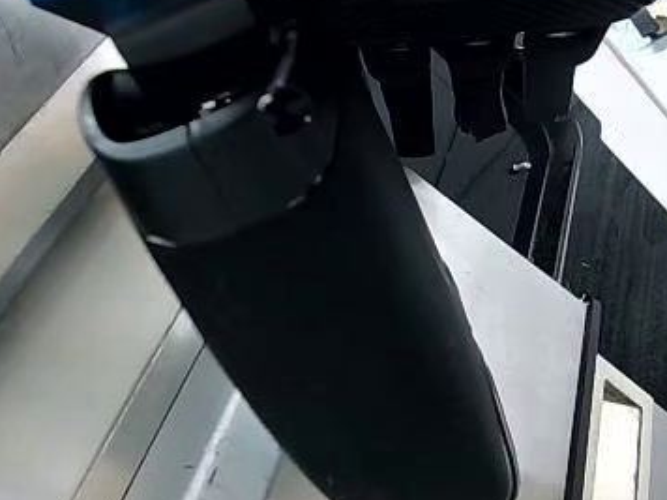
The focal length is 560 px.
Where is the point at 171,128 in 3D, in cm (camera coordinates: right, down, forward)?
(-1.8, -1.4, 6.3)

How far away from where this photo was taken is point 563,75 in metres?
0.123

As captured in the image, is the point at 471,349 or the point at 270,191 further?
the point at 471,349

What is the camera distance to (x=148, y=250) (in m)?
0.067

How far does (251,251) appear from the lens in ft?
0.214

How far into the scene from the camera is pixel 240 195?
2.45 inches

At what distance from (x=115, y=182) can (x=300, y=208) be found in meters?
0.020

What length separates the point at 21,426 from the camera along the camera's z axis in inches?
6.23

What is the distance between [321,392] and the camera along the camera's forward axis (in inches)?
2.94

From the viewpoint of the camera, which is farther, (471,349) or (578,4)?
(471,349)

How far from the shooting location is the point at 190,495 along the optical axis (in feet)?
0.553

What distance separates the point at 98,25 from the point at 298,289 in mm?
36

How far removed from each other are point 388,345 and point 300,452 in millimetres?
20

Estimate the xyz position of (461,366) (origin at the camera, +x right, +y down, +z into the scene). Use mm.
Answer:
(18, 16, 81)

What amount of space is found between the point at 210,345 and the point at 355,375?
0.018 metres

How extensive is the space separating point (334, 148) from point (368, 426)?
0.039 m

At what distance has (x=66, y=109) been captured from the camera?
0.584ft

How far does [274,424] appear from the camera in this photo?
0.255ft

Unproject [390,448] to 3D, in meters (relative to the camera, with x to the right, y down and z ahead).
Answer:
(0.008, 0.027, 0.081)
